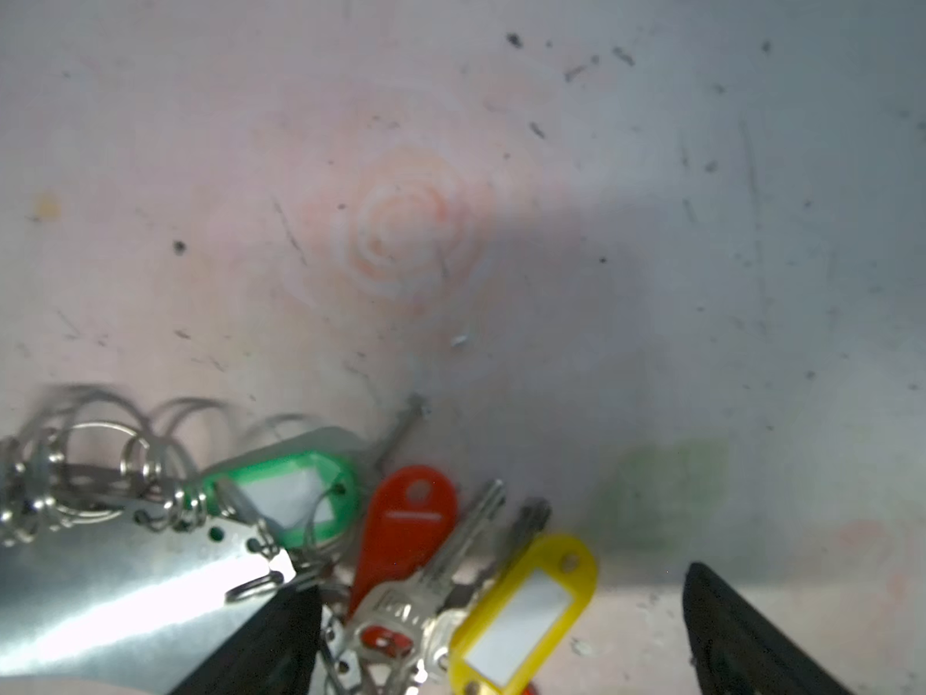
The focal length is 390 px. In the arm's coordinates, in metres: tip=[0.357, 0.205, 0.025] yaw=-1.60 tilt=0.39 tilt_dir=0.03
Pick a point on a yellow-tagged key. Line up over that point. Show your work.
Yellow-tagged key: pixel (523, 615)
Going straight down, the gripper lands at: (494, 559)
Error right in the picture ≈ 0.007 m
Error up in the picture ≈ -0.012 m
Picture right, in the arm's axes = (cos(yaw), sin(yaw)) = (cos(-1.60), sin(-1.60)) = (-0.029, -1.000)
Picture up, in the arm's axes = (-sin(yaw), cos(yaw)) = (1.000, -0.029)
Move = error right × picture right + error up × picture up = 0.007 × (-0.029, -1.000) + (-0.012) × (1.000, -0.029) = (-0.012, -0.007) m
Target = tip + move = (0.357, 0.205) + (-0.012, -0.007) = (0.345, 0.198) m
Length of the move = √((-0.012)² + (-0.007)²) = 0.014 m
Lined up already (within 0.02 m)? 0.014 < 0.02, so yes
